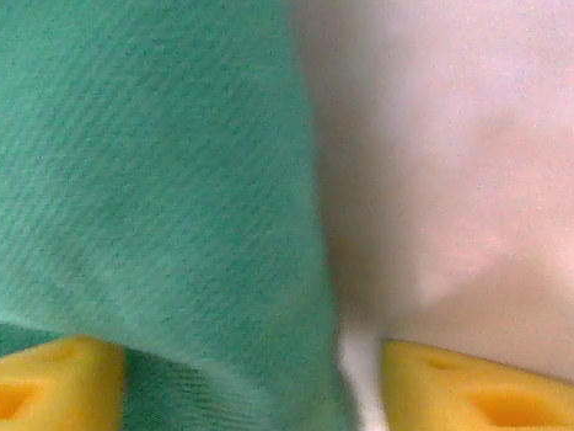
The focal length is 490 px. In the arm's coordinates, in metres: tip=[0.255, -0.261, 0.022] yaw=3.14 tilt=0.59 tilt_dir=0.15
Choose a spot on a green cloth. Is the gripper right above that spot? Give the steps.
Green cloth: at (90, 145)
Spot straight below the gripper: (256, 357)
Gap right in the image ≈ -0.013 m
Gap up in the image ≈ 0.050 m
Image right, in the arm's axes = (cos(yaw), sin(yaw)) = (cos(3.14), sin(3.14)) = (-1.000, 0.002)
Image up, in the arm's axes = (-sin(yaw), cos(yaw)) = (-0.002, -1.000)
Move = gap right × image right + gap up × image up = -0.013 × (-1.000, 0.002) + 0.050 × (-0.002, -1.000) = (0.013, -0.050) m
New position = tip + move = (0.255, -0.261) + (0.013, -0.050) = (0.268, -0.311) m
Distance to move = √(0.013² + (-0.050)²) = 0.052 m
Lined up (within 0.02 m)? 0.052 ≥ 0.02, so no
